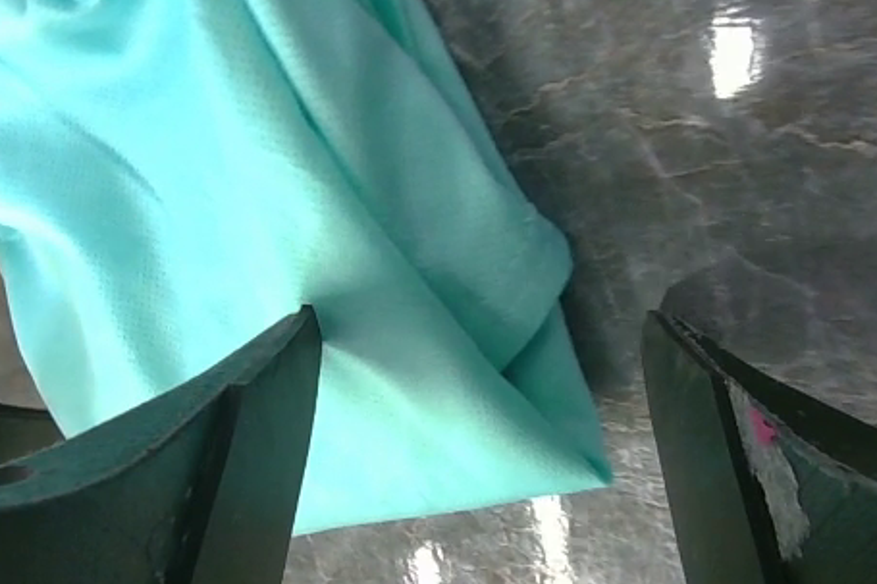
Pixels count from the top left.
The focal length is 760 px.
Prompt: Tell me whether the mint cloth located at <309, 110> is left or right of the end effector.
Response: left

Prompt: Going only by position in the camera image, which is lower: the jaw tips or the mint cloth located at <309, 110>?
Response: the jaw tips

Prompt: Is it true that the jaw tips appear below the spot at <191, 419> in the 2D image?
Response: no

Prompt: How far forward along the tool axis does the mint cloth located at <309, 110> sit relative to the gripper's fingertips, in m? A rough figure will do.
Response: 0.03 m

